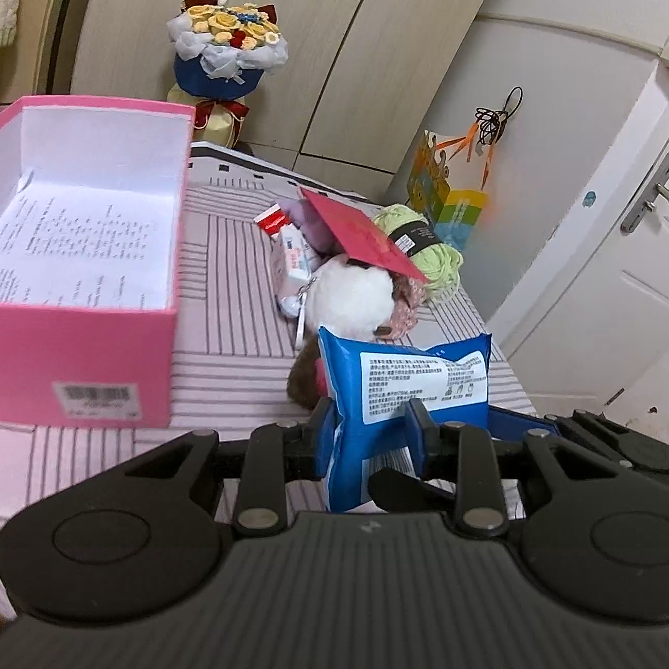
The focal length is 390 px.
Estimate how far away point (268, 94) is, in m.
0.89
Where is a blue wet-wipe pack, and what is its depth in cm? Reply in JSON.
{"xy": [370, 380], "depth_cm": 14.9}
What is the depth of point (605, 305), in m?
0.88
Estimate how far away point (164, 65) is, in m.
0.71
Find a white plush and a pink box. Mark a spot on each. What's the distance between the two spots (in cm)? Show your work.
White plush: pixel (351, 300), depth ≈ 29.8 cm
Pink box: pixel (68, 189), depth ≈ 30.5 cm
Gap in the image plane ≈ 33.8 cm
Depth gap = 30.5 − 29.8 = 0.7 cm
Straight-line distance = √(gap in the image plane² + depth gap²) = √(33.8² + 0.7²) = 33.8 cm
